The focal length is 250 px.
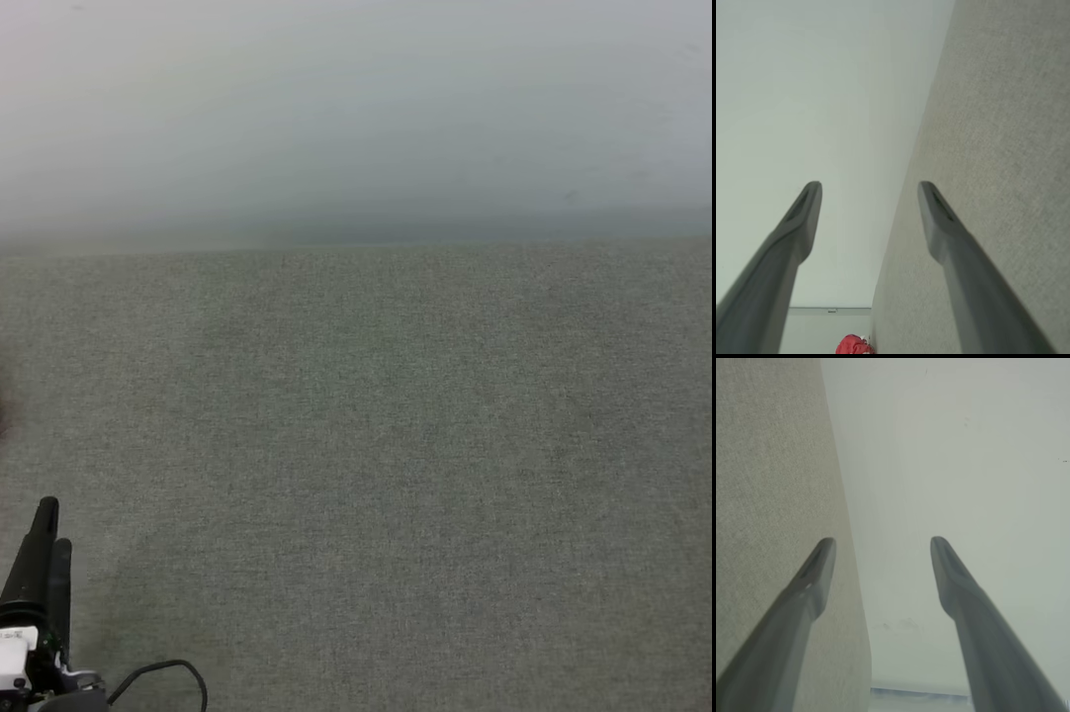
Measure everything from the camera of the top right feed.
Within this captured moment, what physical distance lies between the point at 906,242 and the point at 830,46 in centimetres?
44.0

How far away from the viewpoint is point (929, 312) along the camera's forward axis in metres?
0.28

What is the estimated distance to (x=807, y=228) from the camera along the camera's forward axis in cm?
8.6

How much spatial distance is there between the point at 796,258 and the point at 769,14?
0.57 m

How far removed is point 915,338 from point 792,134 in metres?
0.51

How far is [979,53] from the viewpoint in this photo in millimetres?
232

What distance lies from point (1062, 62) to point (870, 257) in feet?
2.75

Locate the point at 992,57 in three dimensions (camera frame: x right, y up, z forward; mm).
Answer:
(84, 101, 212)

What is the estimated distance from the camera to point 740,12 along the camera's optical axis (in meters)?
0.45

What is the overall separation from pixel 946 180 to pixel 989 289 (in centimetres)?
21.1

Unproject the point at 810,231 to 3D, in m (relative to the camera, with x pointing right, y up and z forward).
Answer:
(-0.031, -0.020, 0.088)

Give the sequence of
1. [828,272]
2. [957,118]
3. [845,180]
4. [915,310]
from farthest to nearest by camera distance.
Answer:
[828,272]
[845,180]
[915,310]
[957,118]

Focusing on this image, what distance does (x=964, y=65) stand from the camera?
25.9 cm

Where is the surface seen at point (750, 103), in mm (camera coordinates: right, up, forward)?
(-339, 176, 543)

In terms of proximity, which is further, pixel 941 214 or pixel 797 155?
pixel 797 155

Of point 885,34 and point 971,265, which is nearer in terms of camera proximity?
point 971,265

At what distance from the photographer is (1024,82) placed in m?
0.18

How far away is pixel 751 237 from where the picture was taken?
74.5cm

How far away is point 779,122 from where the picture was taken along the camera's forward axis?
1.897 feet

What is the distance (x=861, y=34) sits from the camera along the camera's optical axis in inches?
20.21

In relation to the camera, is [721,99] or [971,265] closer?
[971,265]

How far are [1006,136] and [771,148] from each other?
0.58m

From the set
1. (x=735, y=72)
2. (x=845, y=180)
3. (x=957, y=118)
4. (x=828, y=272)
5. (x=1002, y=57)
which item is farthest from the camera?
(x=828, y=272)
